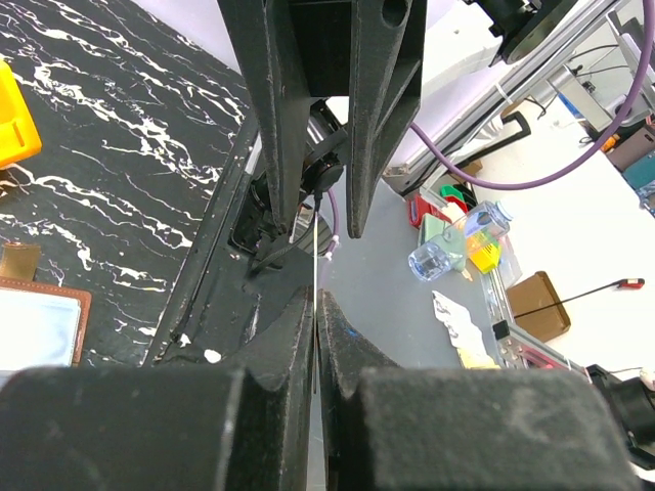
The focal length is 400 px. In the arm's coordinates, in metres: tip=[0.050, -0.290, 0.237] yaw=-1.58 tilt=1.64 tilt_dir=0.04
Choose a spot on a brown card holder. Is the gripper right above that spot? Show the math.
Brown card holder: pixel (83, 297)
Spot straight below the gripper: (130, 454)
Error right in the picture ≈ -0.072 m
Error up in the picture ≈ 0.098 m
Picture right, in the arm's axes = (cos(yaw), sin(yaw)) = (cos(-1.58), sin(-1.58)) = (-0.009, -1.000)
Picture up, in the arm's axes = (-sin(yaw), cos(yaw)) = (1.000, -0.009)
Move = error right * picture right + error up * picture up = -0.072 * (-0.009, -1.000) + 0.098 * (1.000, -0.009) = (0.099, 0.071) m
Target = tip + move = (0.050, -0.290) + (0.099, 0.071) = (0.149, -0.219) m
Distance to move = sqrt(0.099^2 + 0.071^2) = 0.122 m
Lined up (within 0.02 m)? 0.122 >= 0.02, so no
